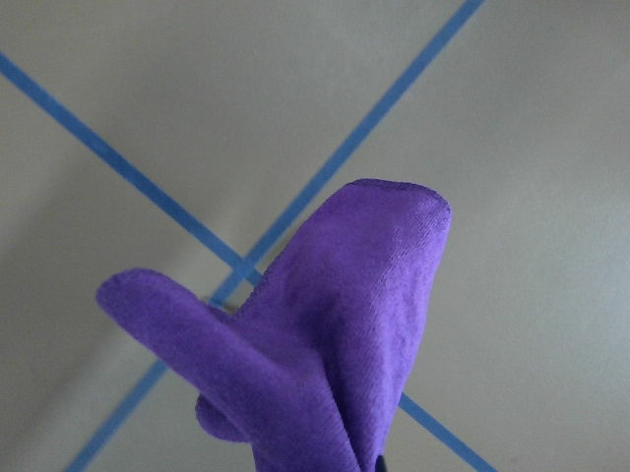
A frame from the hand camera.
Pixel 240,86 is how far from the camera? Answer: 12.0in
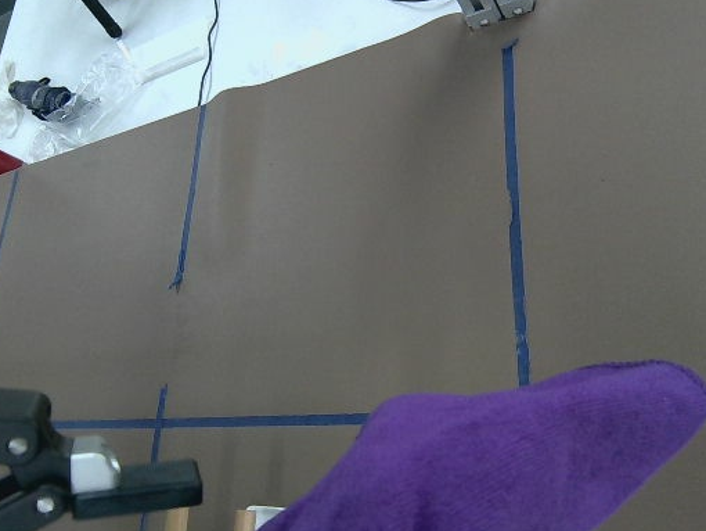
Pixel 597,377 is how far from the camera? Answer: 9.4in
